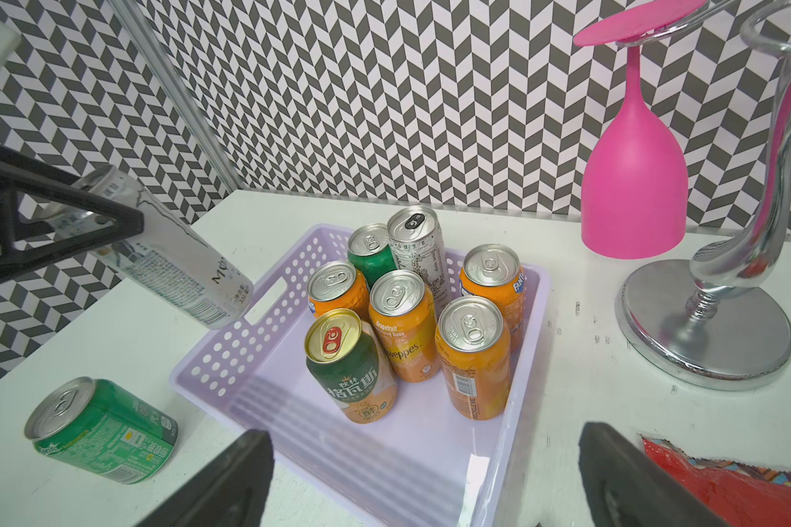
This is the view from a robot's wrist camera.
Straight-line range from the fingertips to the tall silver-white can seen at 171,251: 0.245 meters.
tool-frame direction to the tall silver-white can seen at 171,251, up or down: Down.
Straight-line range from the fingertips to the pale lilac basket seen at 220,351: 0.371 meters.
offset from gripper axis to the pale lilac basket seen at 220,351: 0.227 meters left; 0.182 meters down.
